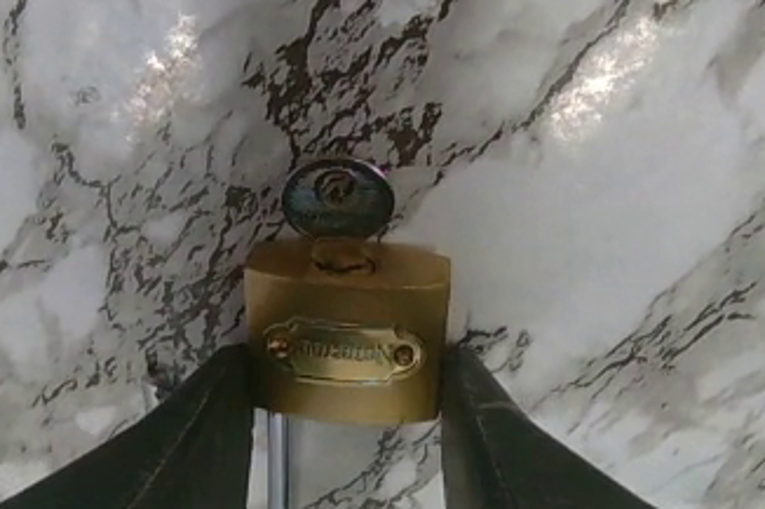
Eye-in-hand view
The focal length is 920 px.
For the brass padlock at column 346, row 308, the width is 0.030 meters.
